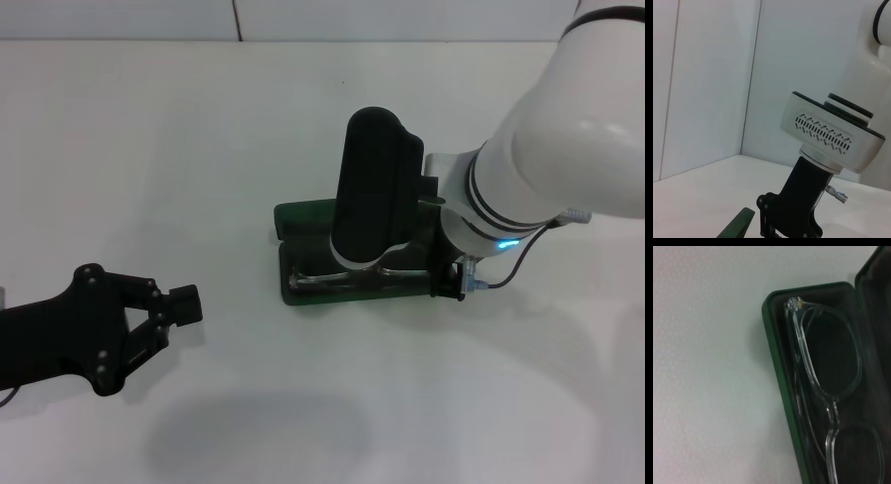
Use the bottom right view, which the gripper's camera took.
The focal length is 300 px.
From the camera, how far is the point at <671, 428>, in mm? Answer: 176 mm
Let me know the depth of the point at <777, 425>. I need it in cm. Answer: 19.3 cm
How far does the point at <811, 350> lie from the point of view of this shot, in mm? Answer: 192 mm
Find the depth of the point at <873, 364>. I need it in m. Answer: 0.199 m
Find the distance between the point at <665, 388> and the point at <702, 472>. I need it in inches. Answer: 2.1 in
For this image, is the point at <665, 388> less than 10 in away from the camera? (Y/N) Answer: Y
